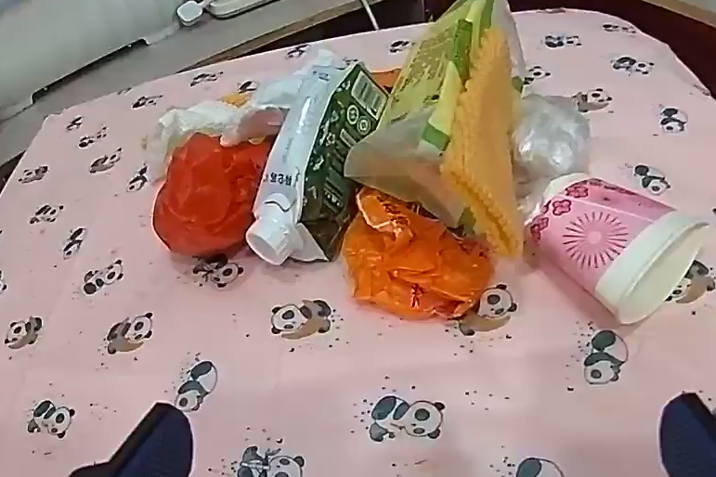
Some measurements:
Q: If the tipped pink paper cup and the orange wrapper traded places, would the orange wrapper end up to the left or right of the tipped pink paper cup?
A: Right
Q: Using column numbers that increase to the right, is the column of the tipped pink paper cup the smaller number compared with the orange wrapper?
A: No
